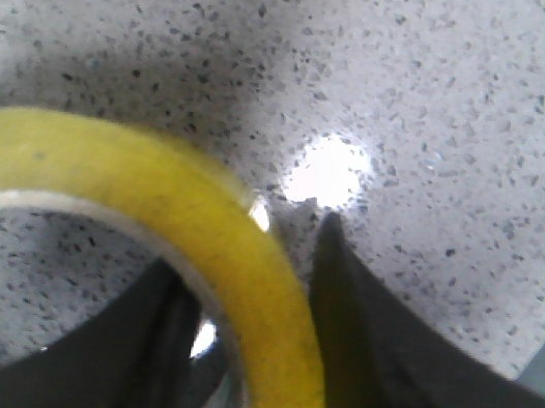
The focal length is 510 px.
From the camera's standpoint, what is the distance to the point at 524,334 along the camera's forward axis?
15.0cm

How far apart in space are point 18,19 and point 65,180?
7.0 centimetres

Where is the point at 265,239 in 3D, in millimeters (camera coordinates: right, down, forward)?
(-1, 7, 94)

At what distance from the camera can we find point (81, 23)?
0.13 m

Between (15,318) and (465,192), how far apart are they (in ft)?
0.42

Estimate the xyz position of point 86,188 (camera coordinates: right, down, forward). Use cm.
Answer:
(-3.3, -0.3, 9.0)

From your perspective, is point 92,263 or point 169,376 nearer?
point 169,376

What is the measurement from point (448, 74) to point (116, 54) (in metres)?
0.09

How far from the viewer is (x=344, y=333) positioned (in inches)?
3.70

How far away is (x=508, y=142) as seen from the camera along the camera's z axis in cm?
14.3

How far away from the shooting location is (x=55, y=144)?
9.0 centimetres

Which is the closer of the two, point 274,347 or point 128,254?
point 274,347

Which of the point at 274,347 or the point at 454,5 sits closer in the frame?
the point at 274,347

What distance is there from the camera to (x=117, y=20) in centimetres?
13.4

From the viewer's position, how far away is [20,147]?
89mm

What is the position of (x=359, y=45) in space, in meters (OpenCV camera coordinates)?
(0.024, -0.044, 0.138)

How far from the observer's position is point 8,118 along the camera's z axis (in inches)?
3.54

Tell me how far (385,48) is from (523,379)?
0.10 metres

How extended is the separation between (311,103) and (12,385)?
99 millimetres

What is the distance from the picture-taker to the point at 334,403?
0.09 meters

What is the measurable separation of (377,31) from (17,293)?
12.2 centimetres
